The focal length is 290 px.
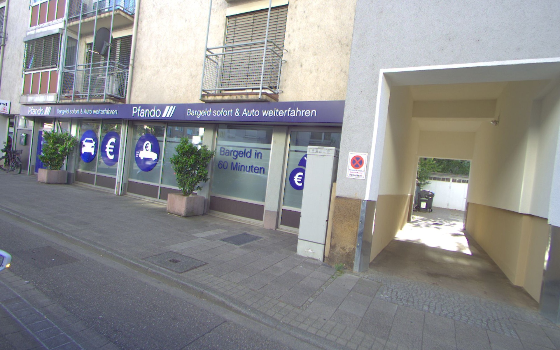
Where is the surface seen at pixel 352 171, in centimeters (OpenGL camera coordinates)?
(115, 18, -464)

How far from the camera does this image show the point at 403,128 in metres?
7.53

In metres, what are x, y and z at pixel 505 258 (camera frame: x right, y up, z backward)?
(4.58, -1.49, -5.89)

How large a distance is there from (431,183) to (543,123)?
24029 millimetres

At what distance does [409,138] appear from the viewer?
29.9ft

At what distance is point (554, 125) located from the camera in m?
4.23

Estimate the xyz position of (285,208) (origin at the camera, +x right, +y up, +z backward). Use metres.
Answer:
(0.09, -0.60, -6.87)

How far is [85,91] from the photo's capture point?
11.0 metres

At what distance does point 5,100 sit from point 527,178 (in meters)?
20.5

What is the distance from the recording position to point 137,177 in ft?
31.4

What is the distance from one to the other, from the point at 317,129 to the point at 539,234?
428 cm

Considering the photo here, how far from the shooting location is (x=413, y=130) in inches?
398

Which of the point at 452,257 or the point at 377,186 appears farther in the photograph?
the point at 452,257

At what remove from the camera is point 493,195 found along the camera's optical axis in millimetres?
7422

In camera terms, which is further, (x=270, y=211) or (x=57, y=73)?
(x=57, y=73)

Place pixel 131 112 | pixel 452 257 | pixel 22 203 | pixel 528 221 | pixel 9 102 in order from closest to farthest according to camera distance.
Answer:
1. pixel 528 221
2. pixel 452 257
3. pixel 22 203
4. pixel 131 112
5. pixel 9 102

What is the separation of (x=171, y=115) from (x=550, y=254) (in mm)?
8326

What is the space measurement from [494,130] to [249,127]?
278 inches

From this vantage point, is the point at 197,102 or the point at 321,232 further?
the point at 197,102

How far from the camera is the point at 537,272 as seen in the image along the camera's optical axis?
444cm

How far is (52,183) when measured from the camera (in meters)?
10.6

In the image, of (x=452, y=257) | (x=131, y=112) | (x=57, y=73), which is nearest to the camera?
(x=452, y=257)

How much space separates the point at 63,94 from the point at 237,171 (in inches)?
317
